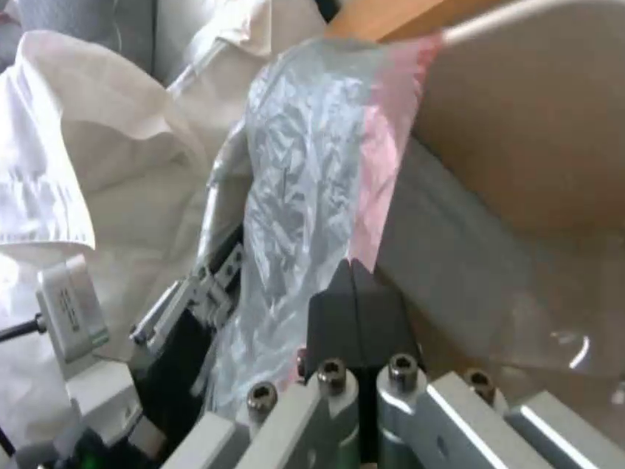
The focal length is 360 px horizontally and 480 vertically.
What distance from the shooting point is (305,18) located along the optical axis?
65.9 centimetres

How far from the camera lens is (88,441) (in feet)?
0.741

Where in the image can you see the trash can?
[561, 125]

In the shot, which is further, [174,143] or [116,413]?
[174,143]

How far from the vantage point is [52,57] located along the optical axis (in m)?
0.351

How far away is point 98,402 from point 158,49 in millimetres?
548

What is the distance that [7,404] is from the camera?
1.250ft

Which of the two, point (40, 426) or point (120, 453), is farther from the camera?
point (40, 426)

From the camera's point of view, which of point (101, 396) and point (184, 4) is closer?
point (101, 396)

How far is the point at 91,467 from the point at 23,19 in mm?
631

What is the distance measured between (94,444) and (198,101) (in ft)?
1.319

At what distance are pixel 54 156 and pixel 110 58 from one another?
0.340ft

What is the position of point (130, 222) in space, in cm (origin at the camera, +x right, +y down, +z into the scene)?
(-20.9, -1.0, 41.9)

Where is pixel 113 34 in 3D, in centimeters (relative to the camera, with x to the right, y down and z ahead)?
(-30.6, -23.1, 56.5)

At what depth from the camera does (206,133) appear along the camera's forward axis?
1.763ft

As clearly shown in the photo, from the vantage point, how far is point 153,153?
0.410 meters

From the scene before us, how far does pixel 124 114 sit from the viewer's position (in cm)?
38.4

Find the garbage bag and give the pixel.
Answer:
[317,185]

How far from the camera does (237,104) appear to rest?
57.4 cm
